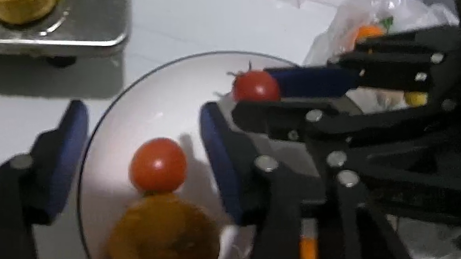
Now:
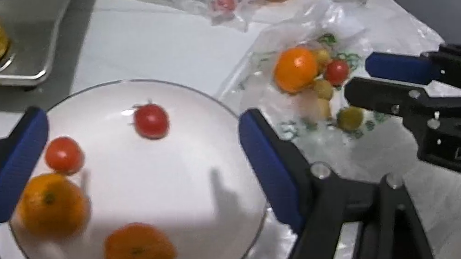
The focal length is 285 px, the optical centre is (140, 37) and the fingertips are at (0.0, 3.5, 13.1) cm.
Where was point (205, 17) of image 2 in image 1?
out of view
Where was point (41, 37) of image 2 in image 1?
out of view
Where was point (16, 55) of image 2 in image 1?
[71, 10]
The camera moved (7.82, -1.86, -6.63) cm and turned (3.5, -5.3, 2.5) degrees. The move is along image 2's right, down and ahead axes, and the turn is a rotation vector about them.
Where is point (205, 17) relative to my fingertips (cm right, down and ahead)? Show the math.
Same point in image 1: out of view, so can't triangulate
Depth by eye ≈ 37.8 cm
Right of the camera ≈ 8.8 cm
Down from the camera ≈ -2.7 cm
From the fingertips = (right, down, depth) − fingertips = (8.8, -2.7, 37.8) − (0.0, 3.5, 13.1) = (8.8, -6.2, 24.7) cm
Between the fingers? no
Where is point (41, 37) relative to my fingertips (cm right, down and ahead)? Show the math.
Same point in image 1: out of view, so can't triangulate
Depth by eye ≈ 22.4 cm
Right of the camera ≈ -8.1 cm
Down from the camera ≈ 0.0 cm
From the fingertips = (right, down, depth) − fingertips = (-8.1, 0.0, 22.4) − (0.0, 3.5, 13.1) = (-8.1, -3.5, 9.3) cm
Between the fingers? no
